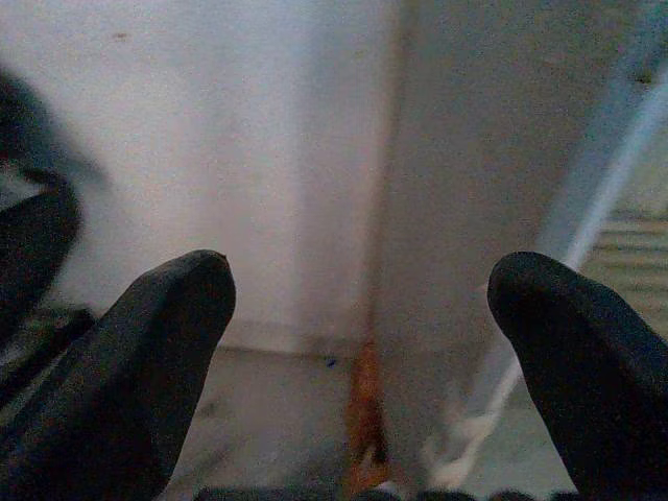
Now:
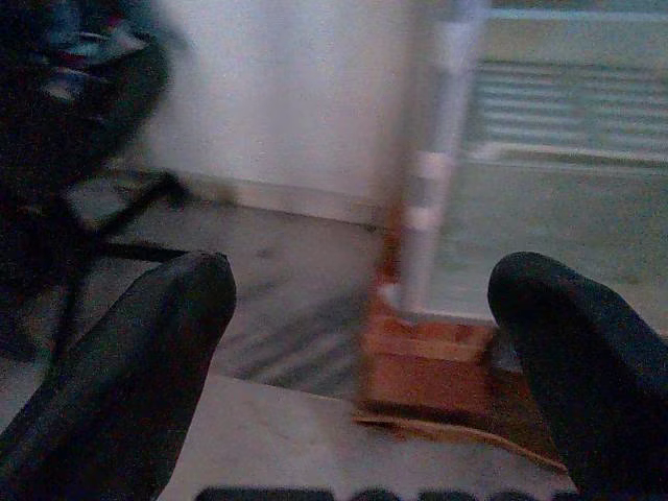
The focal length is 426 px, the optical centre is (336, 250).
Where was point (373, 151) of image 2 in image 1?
[339, 283]
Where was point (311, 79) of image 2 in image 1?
[264, 210]
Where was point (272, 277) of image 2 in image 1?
[224, 444]
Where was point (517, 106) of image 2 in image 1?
hidden
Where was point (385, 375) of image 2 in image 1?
out of view
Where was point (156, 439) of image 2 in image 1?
on the gripper
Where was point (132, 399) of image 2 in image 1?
on the gripper
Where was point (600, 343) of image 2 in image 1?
on the gripper
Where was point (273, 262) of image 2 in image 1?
[224, 421]
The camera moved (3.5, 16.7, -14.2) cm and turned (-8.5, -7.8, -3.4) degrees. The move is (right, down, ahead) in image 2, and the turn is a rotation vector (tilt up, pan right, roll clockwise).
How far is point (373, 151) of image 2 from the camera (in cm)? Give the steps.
Match in image 1: (339, 283)
Lens distortion: small
Without the rotation = (339, 283) rotated by (8.5, 7.8, 3.4) degrees = (397, 221)
Shift in y = 221 - 151 = 70 px
Pixels from centre = 221 - 250 = -29 px
Depth = (focal length * move down - pixels from centre * move ahead) / shift = (426 * 16.7 - (-29) * (-14.2)) / 70 = (7114.2 - 411.8) / 70 = 6702.4 / 70 = 95.7 cm
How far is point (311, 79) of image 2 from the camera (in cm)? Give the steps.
Match in image 1: (264, 210)
Lens distortion: small
Without the rotation = (264, 210) rotated by (8.5, 7.8, 3.4) degrees = (326, 143)
Shift in y = 143 - 79 = 64 px
Pixels from centre = 143 - 250 = -107 px
Depth = (focal length * move down - pixels from centre * move ahead) / shift = (426 * 16.7 - (-107) * (-14.2)) / 64 = (7114.2 - 1519.4) / 64 = 5594.8 / 64 = 87.4 cm
